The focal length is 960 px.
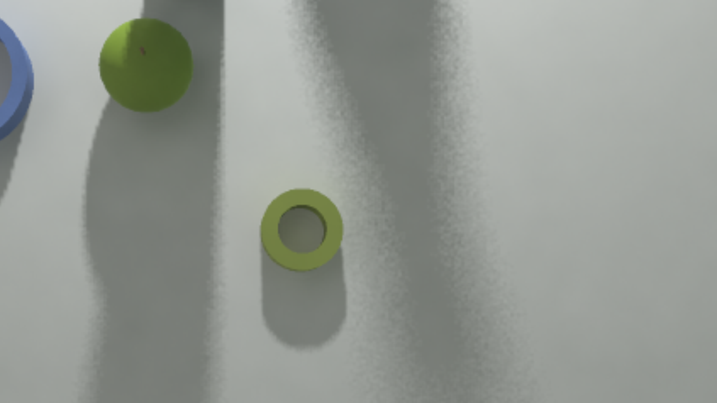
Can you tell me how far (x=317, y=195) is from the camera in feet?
2.05

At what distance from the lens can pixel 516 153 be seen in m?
0.67

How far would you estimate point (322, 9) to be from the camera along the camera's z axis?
0.66 m

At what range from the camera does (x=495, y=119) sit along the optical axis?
0.67 metres

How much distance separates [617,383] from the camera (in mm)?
658

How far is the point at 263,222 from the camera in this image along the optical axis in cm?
61.8

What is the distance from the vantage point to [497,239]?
2.161ft

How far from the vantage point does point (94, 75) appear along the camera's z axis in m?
0.63

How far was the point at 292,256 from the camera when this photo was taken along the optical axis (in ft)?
2.03
